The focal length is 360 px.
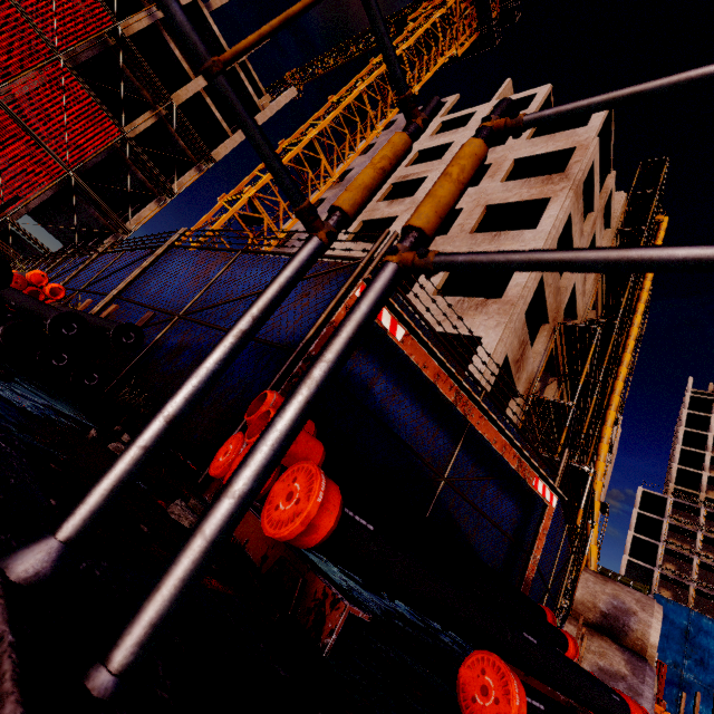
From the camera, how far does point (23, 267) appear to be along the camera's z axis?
573 inches

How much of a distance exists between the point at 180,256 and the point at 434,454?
4523 millimetres

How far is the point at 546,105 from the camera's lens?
918 inches

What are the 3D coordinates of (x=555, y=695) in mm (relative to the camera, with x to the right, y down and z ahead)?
(1783, 3049, 3215)

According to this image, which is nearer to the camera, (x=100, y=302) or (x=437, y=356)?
(x=437, y=356)

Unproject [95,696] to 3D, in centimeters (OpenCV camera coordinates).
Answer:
(-29, 38, 39)

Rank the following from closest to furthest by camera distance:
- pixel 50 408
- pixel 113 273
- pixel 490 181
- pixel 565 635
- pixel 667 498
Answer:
pixel 50 408, pixel 565 635, pixel 113 273, pixel 490 181, pixel 667 498

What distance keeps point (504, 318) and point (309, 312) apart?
10598 millimetres

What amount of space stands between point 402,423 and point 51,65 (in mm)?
28883

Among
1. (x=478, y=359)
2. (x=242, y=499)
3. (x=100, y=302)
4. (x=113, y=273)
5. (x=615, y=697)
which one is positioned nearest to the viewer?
(x=242, y=499)

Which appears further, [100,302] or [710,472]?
[710,472]

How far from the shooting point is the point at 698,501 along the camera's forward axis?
56656mm

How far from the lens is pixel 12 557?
20.0 inches

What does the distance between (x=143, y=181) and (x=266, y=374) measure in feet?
92.3

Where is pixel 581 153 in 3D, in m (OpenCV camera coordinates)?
(10.26, -9.29, 16.30)

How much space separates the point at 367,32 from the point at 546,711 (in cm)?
5746

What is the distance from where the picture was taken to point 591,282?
21.0 meters

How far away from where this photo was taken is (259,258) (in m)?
4.26

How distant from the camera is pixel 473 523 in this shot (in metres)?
3.98

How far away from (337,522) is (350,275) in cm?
238

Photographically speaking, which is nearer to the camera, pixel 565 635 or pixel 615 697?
pixel 615 697

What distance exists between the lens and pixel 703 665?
151 feet

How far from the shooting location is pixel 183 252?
5.36m
